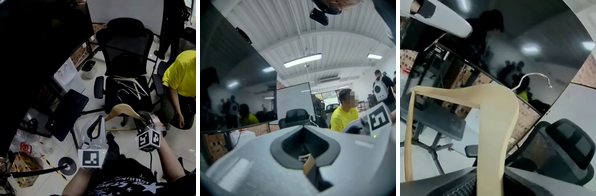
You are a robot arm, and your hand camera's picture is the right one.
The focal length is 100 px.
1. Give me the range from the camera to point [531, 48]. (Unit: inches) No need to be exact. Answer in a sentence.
The depth of point [531, 48] is 20 inches.
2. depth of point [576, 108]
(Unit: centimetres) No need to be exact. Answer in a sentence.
In this image, the depth of point [576, 108] is roughly 96 centimetres.
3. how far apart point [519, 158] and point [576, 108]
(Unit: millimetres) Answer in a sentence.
The distance from point [519, 158] to point [576, 108] is 856 millimetres.
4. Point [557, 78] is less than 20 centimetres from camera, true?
no
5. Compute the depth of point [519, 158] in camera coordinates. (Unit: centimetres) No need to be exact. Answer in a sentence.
Relative to the camera, point [519, 158] sits at a depth of 60 centimetres.
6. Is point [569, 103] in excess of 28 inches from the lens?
yes
